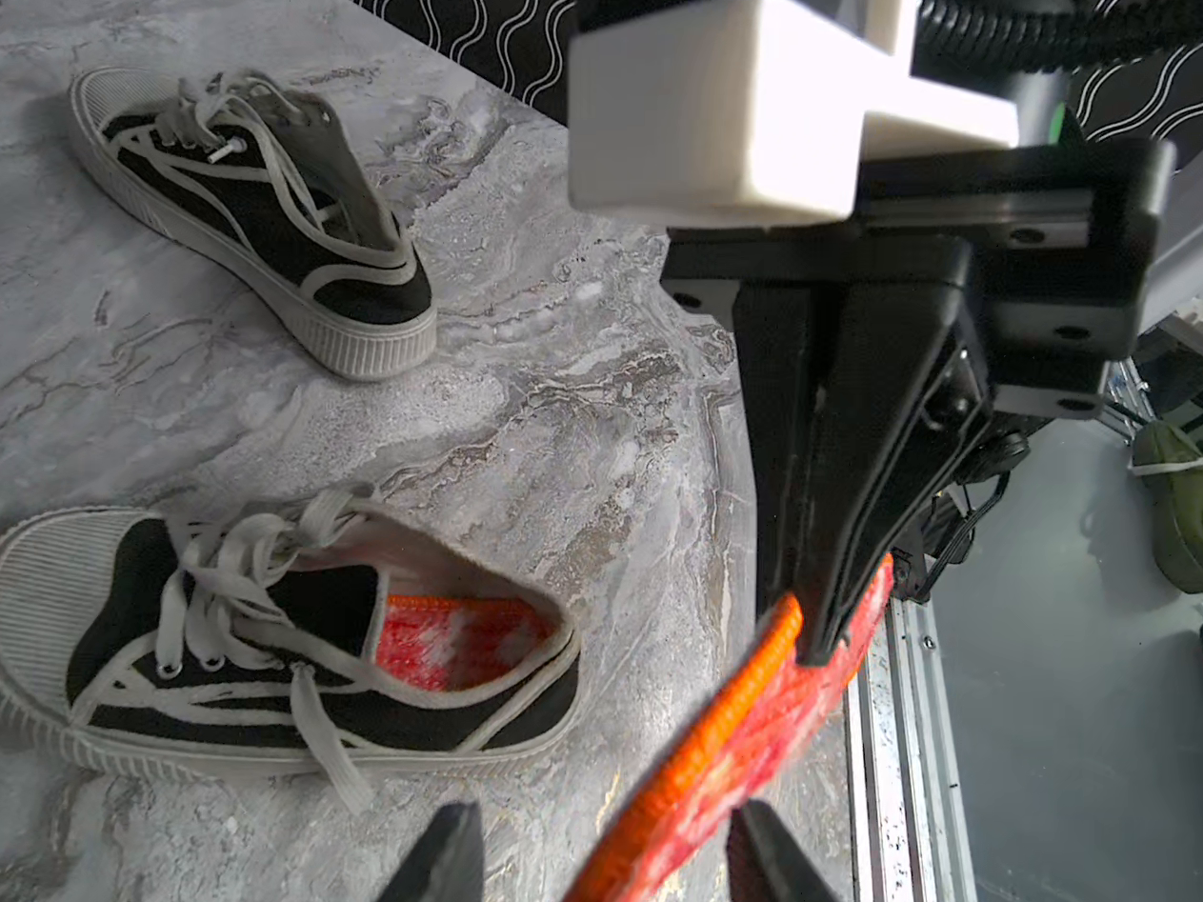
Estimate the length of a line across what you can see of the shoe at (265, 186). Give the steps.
Actual span: about 23.9 cm
Edge pixels: (113, 67), (436, 320)
Span in the image = sqrt((436 - 113)^2 + (320 - 67)^2) = 410 px
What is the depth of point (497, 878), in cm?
28.7
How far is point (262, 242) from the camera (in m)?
0.341
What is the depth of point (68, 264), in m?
0.344
